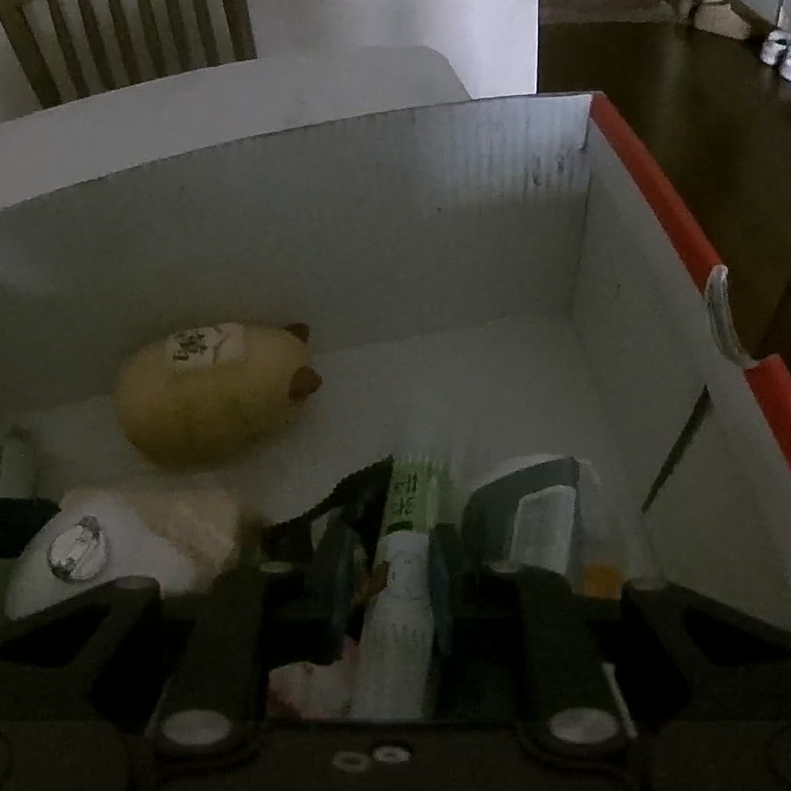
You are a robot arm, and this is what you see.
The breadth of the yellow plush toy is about 49 mm.
